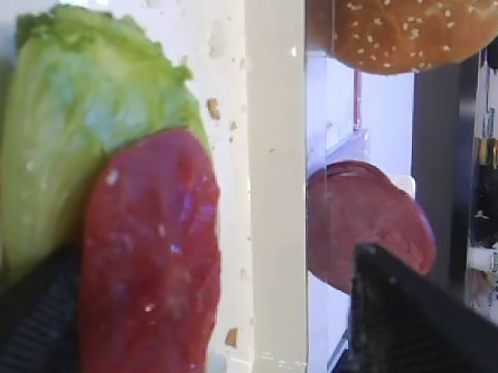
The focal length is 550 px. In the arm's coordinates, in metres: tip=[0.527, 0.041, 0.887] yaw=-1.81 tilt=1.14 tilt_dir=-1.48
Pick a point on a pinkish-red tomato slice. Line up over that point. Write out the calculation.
Pinkish-red tomato slice: at (153, 285)
Spot straight below the gripper: (172, 276)
Error right in the image: about -0.006 m
Error up in the image: about 0.000 m
Image right, in the arm's axes = (cos(yaw), sin(yaw)) = (cos(-1.81), sin(-1.81)) = (-0.237, -0.972)
Image up, in the arm's axes = (-sin(yaw), cos(yaw)) = (0.972, -0.237)
Move = error right * image right + error up * image up = -0.006 * (-0.237, -0.972) + 0.000 * (0.972, -0.237) = (0.001, 0.006) m
Target = tip + move = (0.527, 0.041) + (0.001, 0.006) = (0.528, 0.047) m
Distance to move = sqrt(0.001^2 + 0.006^2) = 0.006 m
Already lined up (within 0.02 m)? 0.006 < 0.02, so yes
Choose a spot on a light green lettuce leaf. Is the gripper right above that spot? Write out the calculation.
Light green lettuce leaf: at (82, 128)
Spot straight below the gripper: (172, 276)
Error right in the image: about -0.018 m
Error up in the image: about 0.035 m
Image right, in the arm's axes = (cos(yaw), sin(yaw)) = (cos(-1.81), sin(-1.81)) = (-0.237, -0.972)
Image up, in the arm's axes = (-sin(yaw), cos(yaw)) = (0.972, -0.237)
Move = error right * image right + error up * image up = -0.018 * (-0.237, -0.972) + 0.035 * (0.972, -0.237) = (0.038, 0.009) m
Target = tip + move = (0.527, 0.041) + (0.038, 0.009) = (0.565, 0.050) m
Distance to move = sqrt(0.038^2 + 0.009^2) = 0.039 m
Lined up (within 0.02 m)? 0.039 >= 0.02, so no
